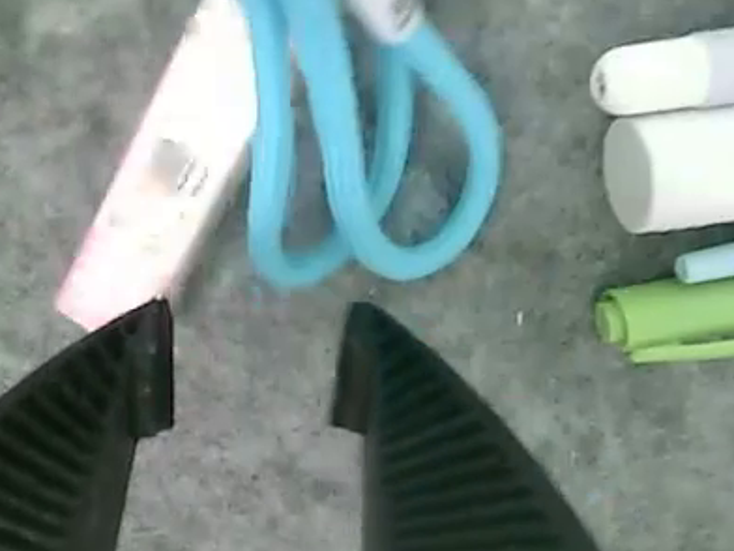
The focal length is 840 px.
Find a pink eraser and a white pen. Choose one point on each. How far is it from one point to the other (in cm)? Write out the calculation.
Pink eraser: pixel (165, 186), depth ~ 14.4 cm
White pen: pixel (716, 62), depth ~ 13.4 cm
Difference in the image plane ~ 9.0 cm
Depth difference = 14.4 - 13.4 = 1.0 cm
Total distance = sqrt(difference in the image plane**2 + depth difference**2) = sqrt(9.0**2 + 1.0**2) = 9.1 cm
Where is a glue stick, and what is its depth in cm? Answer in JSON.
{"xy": [716, 163], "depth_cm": 13.4}
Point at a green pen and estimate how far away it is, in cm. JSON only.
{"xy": [716, 315], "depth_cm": 14.9}
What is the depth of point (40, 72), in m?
0.142
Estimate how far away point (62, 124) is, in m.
0.145
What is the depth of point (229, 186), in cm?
14.6
